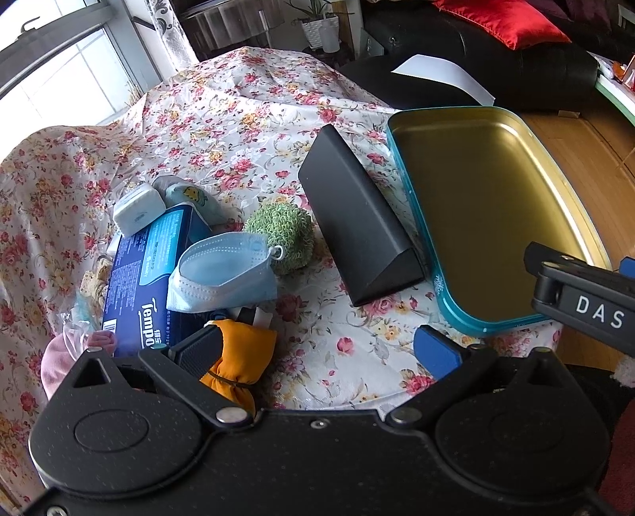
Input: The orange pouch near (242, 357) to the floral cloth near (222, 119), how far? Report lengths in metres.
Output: 0.399 m
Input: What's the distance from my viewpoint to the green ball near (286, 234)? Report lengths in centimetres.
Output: 21.8 cm
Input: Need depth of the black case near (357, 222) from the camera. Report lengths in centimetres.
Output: 21.7 cm
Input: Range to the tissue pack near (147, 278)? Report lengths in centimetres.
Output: 21.2 cm
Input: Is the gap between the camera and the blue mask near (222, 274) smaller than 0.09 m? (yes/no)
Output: no
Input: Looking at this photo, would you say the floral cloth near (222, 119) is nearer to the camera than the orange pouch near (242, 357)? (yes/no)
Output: no
